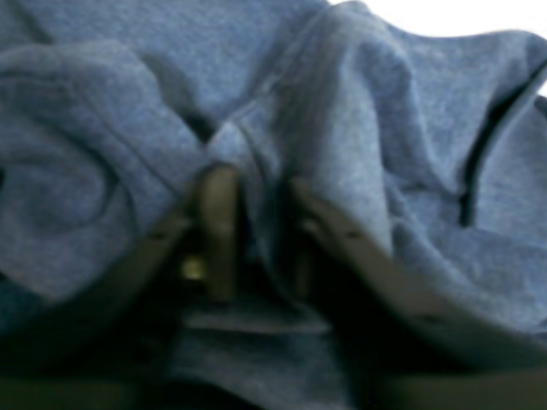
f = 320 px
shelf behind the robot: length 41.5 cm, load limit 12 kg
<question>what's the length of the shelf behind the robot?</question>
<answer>The shelf behind the robot is 41.5 cm long.</answer>
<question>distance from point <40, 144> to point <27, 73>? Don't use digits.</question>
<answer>Two centimetres</answer>
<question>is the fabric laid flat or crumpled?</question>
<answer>It's crumpled, with lots of folds.</answer>
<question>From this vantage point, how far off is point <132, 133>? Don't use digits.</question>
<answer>Eleven centimetres</answer>
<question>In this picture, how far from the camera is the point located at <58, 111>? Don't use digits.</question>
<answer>Ten centimetres</answer>
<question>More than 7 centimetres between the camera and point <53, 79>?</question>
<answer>Yes</answer>
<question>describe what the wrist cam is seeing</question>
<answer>A close-up of rumpled blue fabric with two blurry dark gripper fingers in front of it and a bit of white background at the top right.</answer>
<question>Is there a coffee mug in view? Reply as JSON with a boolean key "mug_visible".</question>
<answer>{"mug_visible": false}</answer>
